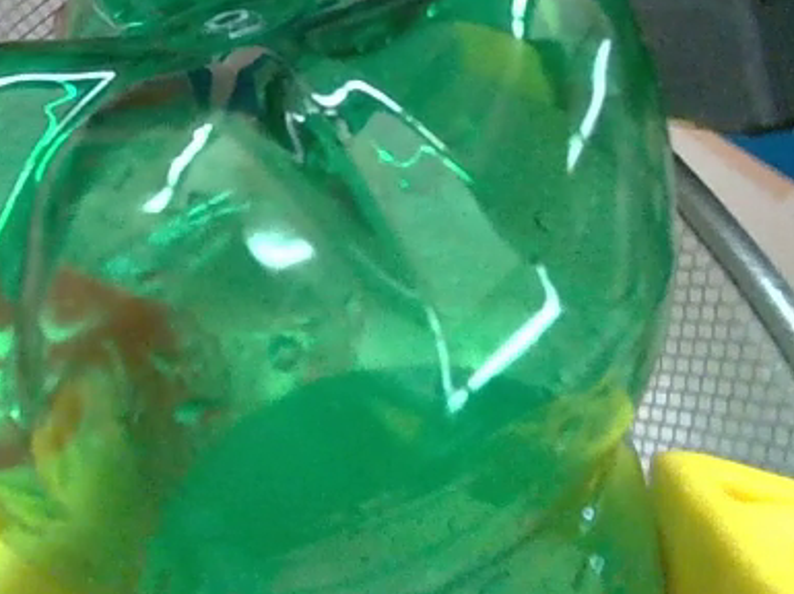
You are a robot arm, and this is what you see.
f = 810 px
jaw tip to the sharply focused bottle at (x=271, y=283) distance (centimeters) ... 4.6
